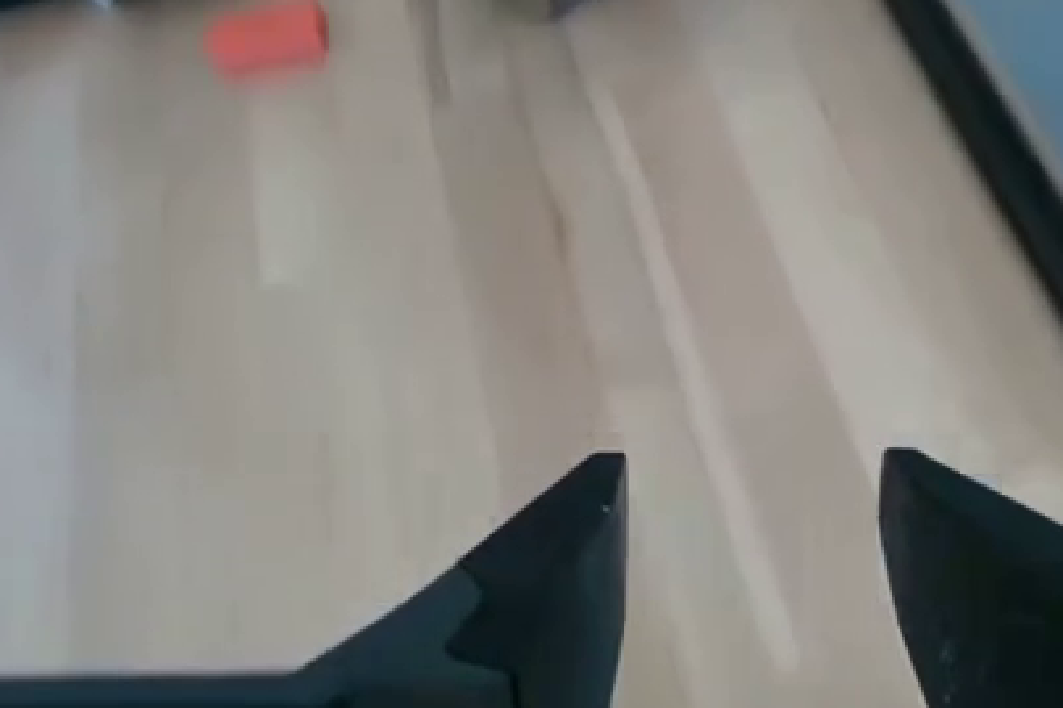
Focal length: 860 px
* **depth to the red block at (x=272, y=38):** 46.3 cm.
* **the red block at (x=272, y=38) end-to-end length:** 6.6 cm.
